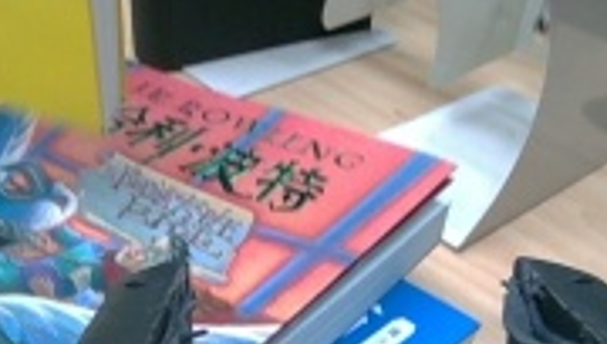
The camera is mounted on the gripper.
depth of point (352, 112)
0.399 m
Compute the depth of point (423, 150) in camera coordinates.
0.368 m
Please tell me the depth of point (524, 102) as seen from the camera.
0.416 m
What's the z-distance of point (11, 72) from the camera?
0.206 m
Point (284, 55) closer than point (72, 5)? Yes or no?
no
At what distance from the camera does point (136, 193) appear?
0.240 m
